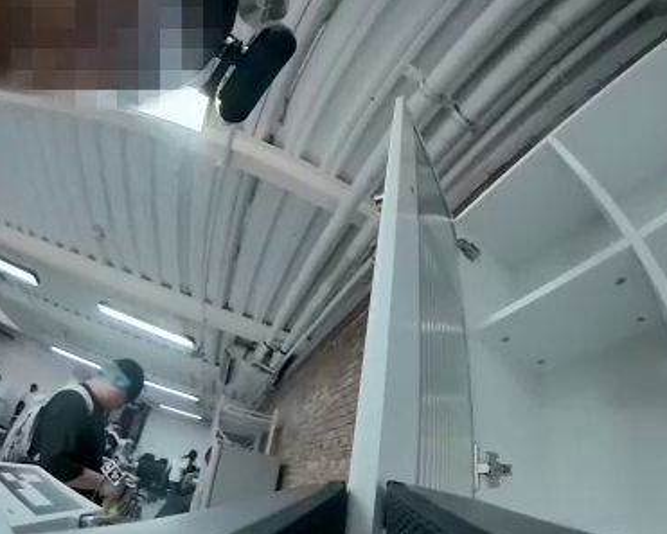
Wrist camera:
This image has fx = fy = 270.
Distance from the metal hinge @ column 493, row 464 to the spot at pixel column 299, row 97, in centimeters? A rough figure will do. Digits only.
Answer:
172
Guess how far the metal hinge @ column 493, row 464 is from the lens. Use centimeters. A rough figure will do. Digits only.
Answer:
26
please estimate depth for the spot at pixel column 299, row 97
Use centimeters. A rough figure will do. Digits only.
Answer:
145
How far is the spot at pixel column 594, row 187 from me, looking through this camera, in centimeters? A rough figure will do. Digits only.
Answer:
28
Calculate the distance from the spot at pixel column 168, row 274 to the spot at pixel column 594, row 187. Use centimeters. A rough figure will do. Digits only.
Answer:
319
